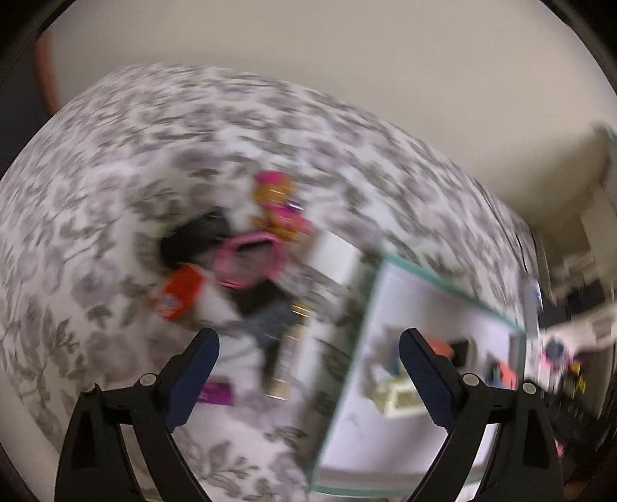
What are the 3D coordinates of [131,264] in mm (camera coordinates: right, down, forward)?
(-176, -1, 190)

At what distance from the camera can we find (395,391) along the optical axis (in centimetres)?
16.9

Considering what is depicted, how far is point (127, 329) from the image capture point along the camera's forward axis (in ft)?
0.549

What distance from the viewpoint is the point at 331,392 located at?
193mm

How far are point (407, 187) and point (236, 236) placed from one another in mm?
252

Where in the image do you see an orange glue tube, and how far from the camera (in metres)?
(177, 294), 0.177 metres

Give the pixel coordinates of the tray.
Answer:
[374, 303]

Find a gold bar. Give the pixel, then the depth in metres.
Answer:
[287, 355], 0.180 metres

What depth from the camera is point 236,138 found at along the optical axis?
281 millimetres

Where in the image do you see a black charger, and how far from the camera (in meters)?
(266, 309), 0.163 meters

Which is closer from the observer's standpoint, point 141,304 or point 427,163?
point 141,304

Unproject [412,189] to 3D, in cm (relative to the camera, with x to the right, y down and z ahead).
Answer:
(15.8, -11.3, 32.0)

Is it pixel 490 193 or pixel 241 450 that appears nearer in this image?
pixel 241 450

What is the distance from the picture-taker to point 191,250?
0.196m

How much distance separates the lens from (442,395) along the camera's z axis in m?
0.066

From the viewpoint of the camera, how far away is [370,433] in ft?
0.590

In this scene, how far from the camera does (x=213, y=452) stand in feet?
0.478

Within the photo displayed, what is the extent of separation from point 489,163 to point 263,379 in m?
0.583

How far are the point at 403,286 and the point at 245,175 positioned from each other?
22.3 centimetres

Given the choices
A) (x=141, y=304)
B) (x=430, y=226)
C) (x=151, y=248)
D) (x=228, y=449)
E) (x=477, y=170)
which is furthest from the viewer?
(x=477, y=170)

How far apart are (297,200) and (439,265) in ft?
0.654

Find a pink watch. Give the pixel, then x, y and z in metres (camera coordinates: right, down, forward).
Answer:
[251, 259], at (-0.054, -0.005, 0.223)
